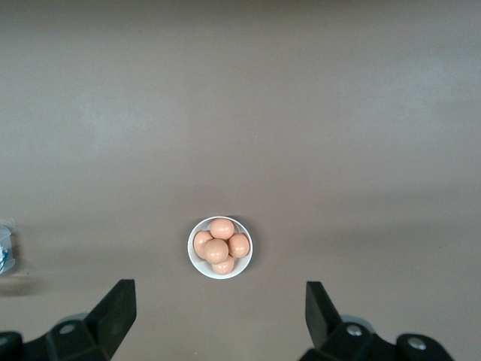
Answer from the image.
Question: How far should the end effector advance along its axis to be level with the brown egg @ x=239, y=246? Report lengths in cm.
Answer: 34.9 cm

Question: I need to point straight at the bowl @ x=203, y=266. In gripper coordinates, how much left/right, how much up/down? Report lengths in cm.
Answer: left by 5.9 cm; down by 14.2 cm

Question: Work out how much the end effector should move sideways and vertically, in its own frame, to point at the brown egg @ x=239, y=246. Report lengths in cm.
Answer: right by 0.9 cm; down by 9.7 cm

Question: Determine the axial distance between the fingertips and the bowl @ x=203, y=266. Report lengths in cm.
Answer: 36.5 cm

